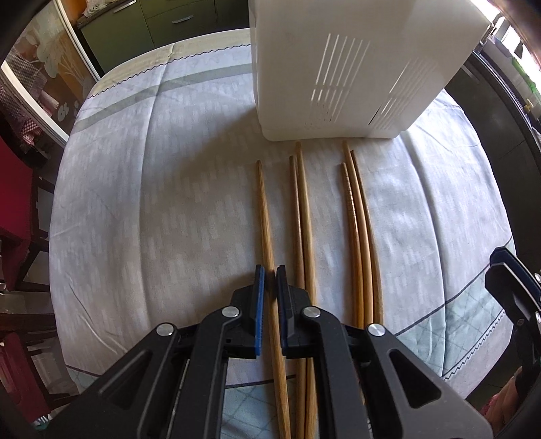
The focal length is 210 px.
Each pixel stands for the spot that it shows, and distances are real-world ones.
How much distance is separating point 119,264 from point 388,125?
0.241m

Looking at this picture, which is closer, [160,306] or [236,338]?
[236,338]

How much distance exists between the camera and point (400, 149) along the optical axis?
0.524 ft

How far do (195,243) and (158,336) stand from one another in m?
0.078

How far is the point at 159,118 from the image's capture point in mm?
161

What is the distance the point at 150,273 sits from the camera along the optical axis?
0.126 metres

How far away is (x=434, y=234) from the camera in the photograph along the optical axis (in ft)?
0.458

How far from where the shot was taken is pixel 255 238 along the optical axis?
135mm

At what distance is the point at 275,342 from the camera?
11.5 centimetres

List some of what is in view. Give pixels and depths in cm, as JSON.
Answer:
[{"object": "table", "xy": [152, 203], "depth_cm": 13.9}, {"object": "white utensil holder", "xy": [355, 68], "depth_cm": 8.3}]

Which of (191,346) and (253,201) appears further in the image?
(253,201)

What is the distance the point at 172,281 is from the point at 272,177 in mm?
100

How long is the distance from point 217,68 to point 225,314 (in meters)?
0.238

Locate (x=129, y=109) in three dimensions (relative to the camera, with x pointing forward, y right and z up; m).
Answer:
(0.166, -0.154, 0.124)

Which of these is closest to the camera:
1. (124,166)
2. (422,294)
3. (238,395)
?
(238,395)

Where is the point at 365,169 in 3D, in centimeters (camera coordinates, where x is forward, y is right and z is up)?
(15.2, 7.8, 4.2)

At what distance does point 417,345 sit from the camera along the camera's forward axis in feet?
0.378

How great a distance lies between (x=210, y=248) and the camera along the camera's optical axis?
5.22 inches
